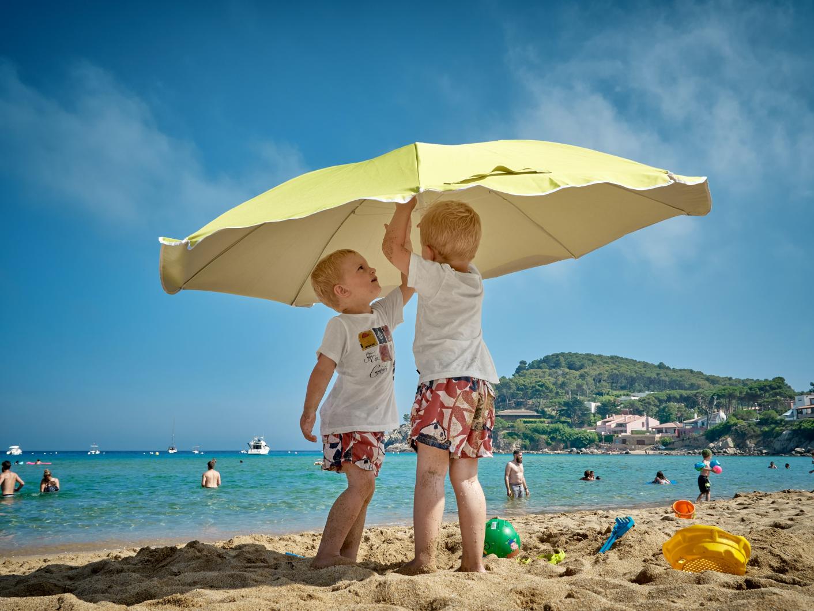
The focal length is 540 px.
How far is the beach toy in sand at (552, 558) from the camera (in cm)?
361.3
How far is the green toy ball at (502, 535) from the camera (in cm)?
365.2
